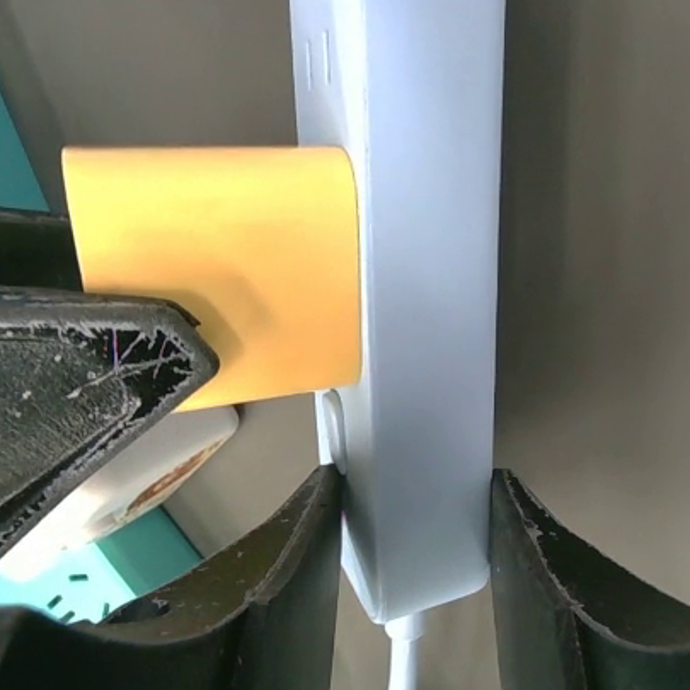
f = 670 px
Is the fingertip distance to the white power strip at (x=396, y=55) shorter than 10 cm?
A) Yes
B) No
Answer:
A) Yes
